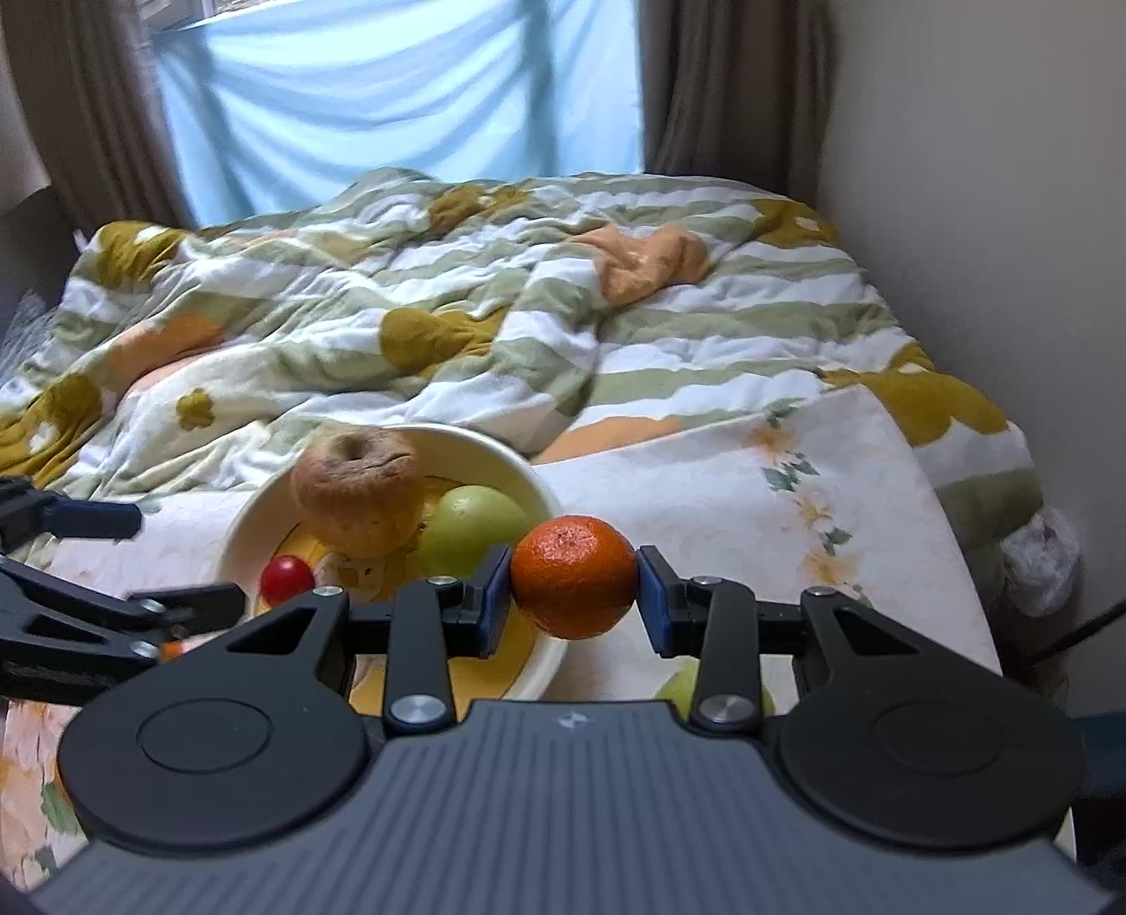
**Moving at the same steady speed straight from the camera, which could the gripper reach first, the mandarin near (572, 570) or the red tomato near (287, 576)?**
The mandarin.

**In the horizontal range covered by the red tomato near (287, 576) and the mandarin near (572, 570), is the mandarin near (572, 570) at the right or left end?**
Right.

**Suppose we store range-from-camera for the mandarin near (572, 570) and the green apple near (471, 519). Which gets the maximum of the two ranges, the mandarin near (572, 570) or the green apple near (471, 519)?**
The green apple.

**A curtain drawn sideways across the camera's view hides the mandarin near (572, 570) sooner than the red tomato near (287, 576). Was it drawn from the right or left?**
Right.

